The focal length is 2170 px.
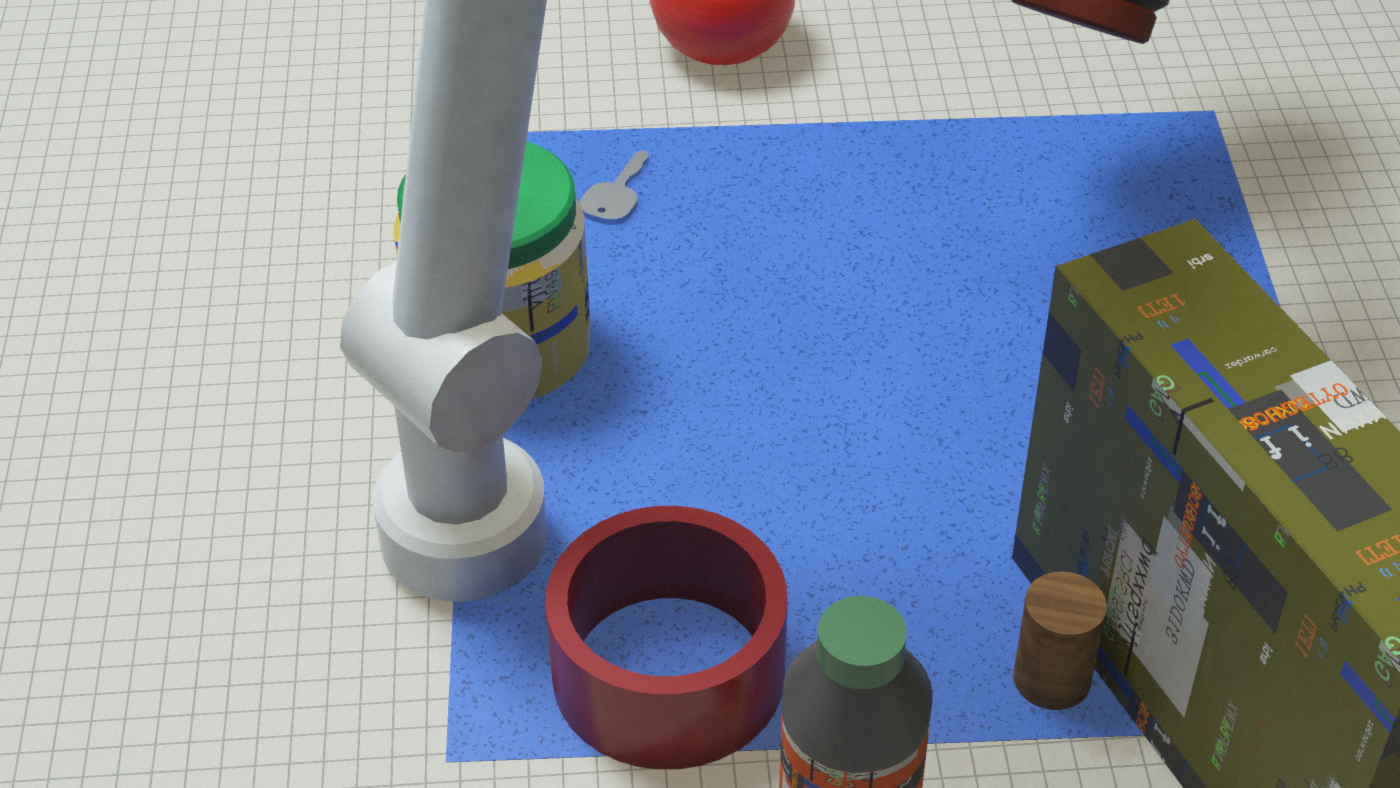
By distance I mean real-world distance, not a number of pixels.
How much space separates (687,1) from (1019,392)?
27.7 cm

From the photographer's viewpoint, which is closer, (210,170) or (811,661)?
(811,661)

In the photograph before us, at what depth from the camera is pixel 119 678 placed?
0.861 m

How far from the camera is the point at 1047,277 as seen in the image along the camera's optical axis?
1022 millimetres

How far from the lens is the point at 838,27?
116.2 centimetres

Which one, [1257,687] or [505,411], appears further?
[505,411]

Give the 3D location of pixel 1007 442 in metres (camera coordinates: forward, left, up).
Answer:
(0.947, -0.134, -0.021)

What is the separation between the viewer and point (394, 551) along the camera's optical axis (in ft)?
2.870

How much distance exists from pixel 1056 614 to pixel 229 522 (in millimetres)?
350

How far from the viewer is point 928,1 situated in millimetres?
1178

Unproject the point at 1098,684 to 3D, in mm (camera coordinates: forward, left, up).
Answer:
(855, -157, -115)

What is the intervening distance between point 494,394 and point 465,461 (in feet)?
0.133

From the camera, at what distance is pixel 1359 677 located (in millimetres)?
682

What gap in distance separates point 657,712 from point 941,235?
0.337 m

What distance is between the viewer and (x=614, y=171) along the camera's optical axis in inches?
42.45

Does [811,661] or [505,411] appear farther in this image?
[505,411]

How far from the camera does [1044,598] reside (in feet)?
2.707
